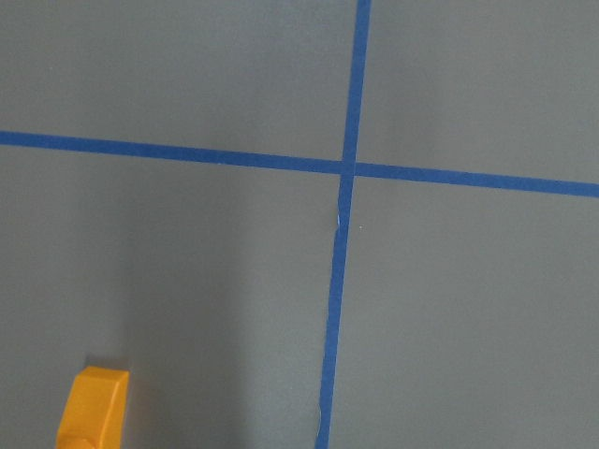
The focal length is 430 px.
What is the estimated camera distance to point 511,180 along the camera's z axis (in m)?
0.324

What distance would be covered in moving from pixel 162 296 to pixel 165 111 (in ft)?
0.446

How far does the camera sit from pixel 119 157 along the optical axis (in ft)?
1.038

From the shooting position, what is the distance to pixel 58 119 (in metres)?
0.314

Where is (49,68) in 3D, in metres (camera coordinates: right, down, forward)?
(-0.182, -0.112, 0.312)

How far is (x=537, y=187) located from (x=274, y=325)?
0.223m

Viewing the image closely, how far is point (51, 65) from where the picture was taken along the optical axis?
312 millimetres

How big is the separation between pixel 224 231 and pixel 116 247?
80 millimetres

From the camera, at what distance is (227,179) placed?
31.9 cm

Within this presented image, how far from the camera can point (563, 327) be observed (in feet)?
1.086

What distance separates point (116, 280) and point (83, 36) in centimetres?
17.8

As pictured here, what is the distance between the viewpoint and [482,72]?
0.320m

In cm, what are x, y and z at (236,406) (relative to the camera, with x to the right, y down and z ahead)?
(-4.9, 13.9, 32.7)

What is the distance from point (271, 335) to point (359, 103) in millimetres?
185

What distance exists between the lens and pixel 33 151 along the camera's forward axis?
315mm

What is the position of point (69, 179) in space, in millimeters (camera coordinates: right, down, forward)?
(-169, -32, 316)

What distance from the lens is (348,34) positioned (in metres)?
0.316

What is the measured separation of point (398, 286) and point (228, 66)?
205mm
